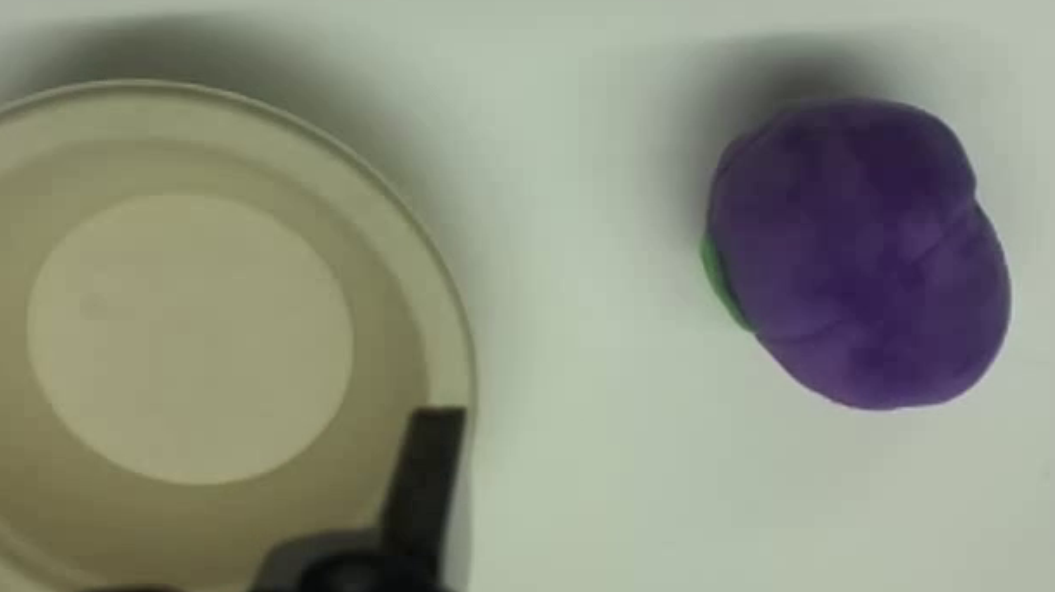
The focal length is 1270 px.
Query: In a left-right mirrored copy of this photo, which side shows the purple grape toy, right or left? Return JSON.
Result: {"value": "left"}
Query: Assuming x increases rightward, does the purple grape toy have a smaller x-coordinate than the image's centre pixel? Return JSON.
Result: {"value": "no"}
